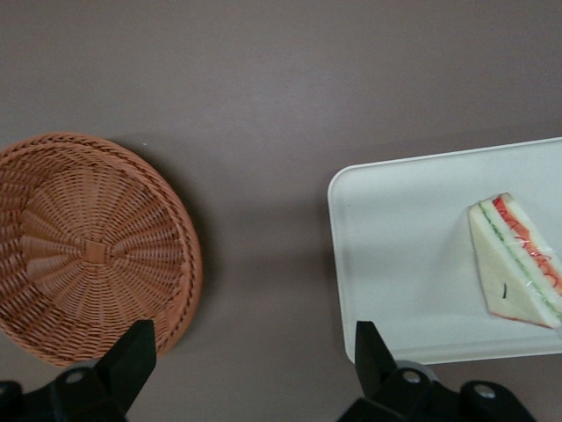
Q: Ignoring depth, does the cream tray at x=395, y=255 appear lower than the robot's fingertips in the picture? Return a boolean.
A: False.
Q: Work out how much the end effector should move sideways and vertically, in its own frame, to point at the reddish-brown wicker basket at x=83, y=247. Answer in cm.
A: To center the reddish-brown wicker basket at x=83, y=247 on the tool axis, the gripper moves 24.2 centimetres to the left and 3.3 centimetres down.
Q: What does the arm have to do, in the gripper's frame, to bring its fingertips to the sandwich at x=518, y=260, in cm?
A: Using the gripper's own axes, the move from the fingertips to the sandwich at x=518, y=260 is 25.6 centimetres to the right, 2.5 centimetres down and 18.3 centimetres forward.
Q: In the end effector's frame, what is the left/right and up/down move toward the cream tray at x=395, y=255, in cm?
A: To center the cream tray at x=395, y=255 on the tool axis, the gripper moves 15.2 centimetres to the right and 3.9 centimetres down.
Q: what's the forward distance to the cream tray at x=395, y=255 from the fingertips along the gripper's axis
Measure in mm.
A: It's 252 millimetres.
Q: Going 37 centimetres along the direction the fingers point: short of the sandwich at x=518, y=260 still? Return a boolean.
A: false
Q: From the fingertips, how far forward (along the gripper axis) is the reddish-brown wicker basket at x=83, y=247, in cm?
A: About 27.0 centimetres.
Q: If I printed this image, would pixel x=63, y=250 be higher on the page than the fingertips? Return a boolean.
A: True.
